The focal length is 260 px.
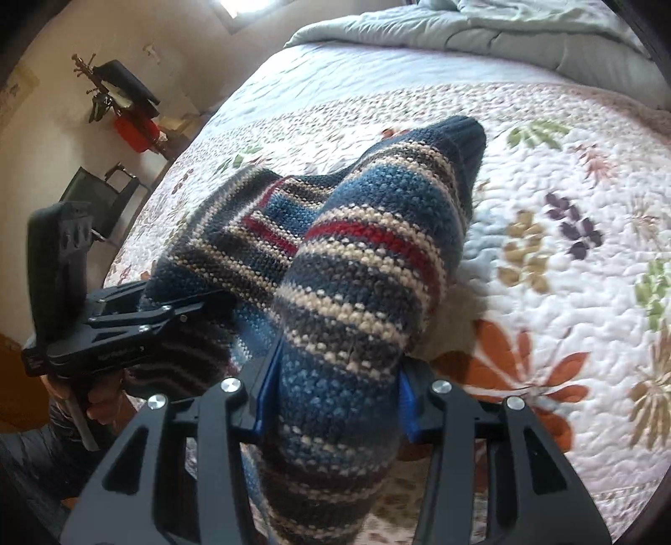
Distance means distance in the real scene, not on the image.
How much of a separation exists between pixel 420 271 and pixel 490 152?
28.7cm

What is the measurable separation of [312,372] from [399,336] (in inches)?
1.57

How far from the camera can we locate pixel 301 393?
0.318 ft

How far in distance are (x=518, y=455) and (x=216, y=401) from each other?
96mm

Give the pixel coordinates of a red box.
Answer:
[130, 125]

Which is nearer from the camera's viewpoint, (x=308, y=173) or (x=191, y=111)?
(x=308, y=173)

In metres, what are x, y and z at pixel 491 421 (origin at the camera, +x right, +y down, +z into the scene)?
(0.050, 0.048, 0.063)

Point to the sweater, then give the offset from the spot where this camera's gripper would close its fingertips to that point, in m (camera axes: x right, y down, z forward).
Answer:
(365, 268), offset (0.011, -0.040, -0.017)

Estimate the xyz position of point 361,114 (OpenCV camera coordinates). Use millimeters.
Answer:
(48, -327, 446)

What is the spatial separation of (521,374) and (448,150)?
18.6cm

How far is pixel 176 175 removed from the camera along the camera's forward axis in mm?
706

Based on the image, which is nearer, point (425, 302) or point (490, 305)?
point (425, 302)

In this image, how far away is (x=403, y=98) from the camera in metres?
0.424

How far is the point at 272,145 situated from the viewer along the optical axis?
0.518 m

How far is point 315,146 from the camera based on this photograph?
0.443 m

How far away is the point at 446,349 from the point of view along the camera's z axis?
8.01 inches

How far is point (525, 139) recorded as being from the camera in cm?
25.9

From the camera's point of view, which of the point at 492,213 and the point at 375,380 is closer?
the point at 375,380

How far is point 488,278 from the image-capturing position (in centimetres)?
21.4

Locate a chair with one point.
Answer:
[100,197]
